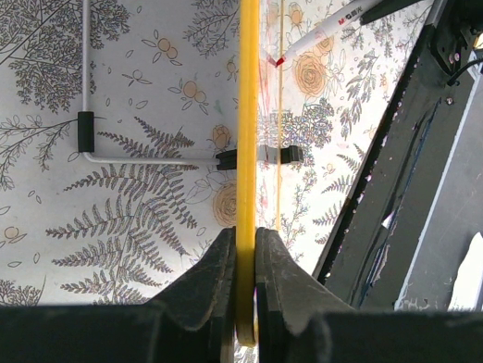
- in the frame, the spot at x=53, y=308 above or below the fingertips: below
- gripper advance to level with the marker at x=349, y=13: 6 inches
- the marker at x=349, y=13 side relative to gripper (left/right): right
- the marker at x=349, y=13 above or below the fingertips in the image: above
